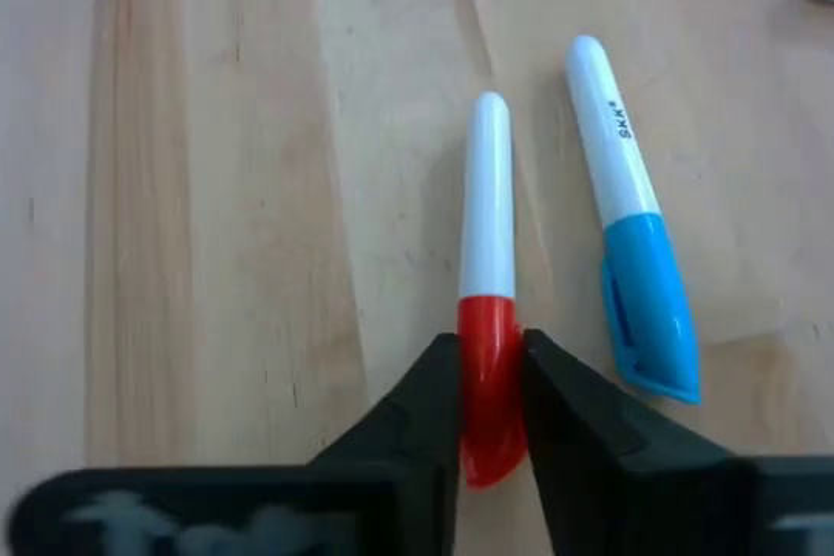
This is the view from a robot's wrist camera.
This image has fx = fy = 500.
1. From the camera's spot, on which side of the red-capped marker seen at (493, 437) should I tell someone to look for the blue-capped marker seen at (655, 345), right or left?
right
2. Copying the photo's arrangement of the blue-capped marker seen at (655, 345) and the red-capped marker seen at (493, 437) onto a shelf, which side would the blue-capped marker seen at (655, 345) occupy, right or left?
right
